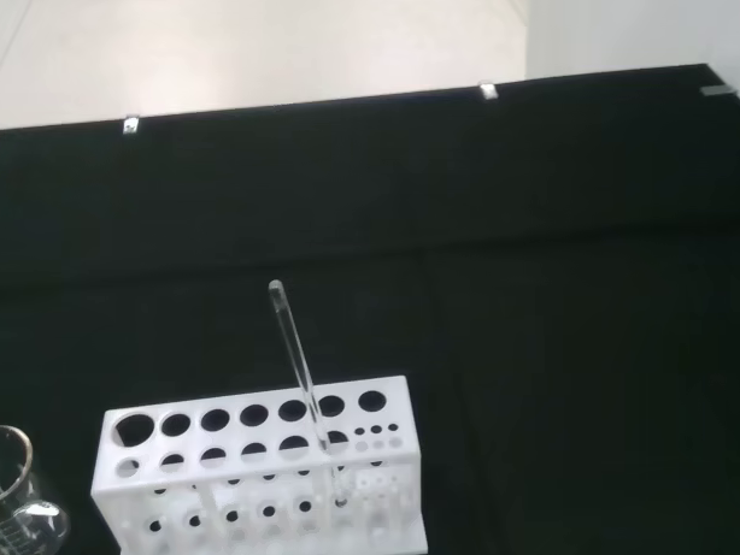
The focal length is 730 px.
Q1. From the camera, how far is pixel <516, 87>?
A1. Looking through the camera, pixel <516, 87> is about 1.059 m away.

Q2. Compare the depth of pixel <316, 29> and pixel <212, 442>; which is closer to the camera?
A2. Between pixel <316, 29> and pixel <212, 442>, the one that comes first in depth is pixel <212, 442>.

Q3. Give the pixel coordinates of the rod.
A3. <297, 360>

